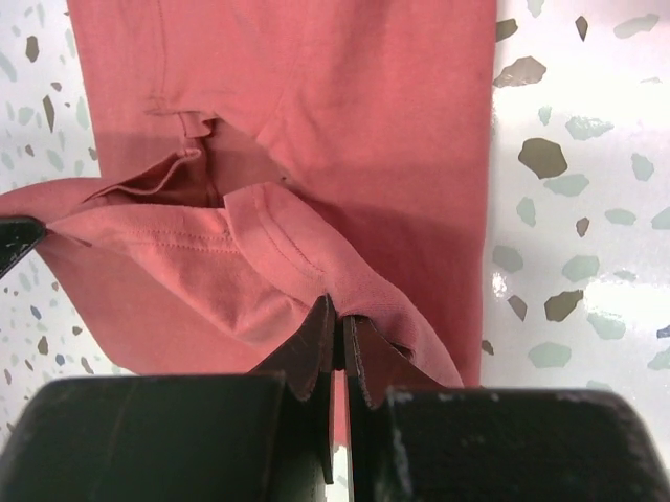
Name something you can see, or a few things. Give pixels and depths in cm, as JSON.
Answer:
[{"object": "hem", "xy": [271, 241], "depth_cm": 16.6}]

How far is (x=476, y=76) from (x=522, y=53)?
2.1 cm

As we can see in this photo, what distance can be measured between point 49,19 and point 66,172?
0.348 ft

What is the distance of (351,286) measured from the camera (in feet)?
0.446

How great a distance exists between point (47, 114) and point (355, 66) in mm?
261

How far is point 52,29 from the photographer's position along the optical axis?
28.5cm

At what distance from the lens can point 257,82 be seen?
215 millimetres

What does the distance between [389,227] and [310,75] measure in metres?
0.084

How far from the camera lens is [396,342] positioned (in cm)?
13.2

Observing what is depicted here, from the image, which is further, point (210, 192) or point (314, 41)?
point (210, 192)

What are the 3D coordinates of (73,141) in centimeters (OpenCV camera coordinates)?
(-20.3, -8.7, 30.7)

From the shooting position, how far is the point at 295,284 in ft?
0.510

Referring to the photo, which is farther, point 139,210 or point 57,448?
point 139,210

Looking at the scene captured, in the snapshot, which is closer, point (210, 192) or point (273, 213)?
point (273, 213)

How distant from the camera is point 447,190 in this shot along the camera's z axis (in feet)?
0.639

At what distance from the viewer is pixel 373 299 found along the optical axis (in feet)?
0.434

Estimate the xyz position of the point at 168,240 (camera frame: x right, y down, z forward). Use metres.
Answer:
(-0.078, -0.008, 0.182)

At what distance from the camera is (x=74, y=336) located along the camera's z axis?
1.234 ft
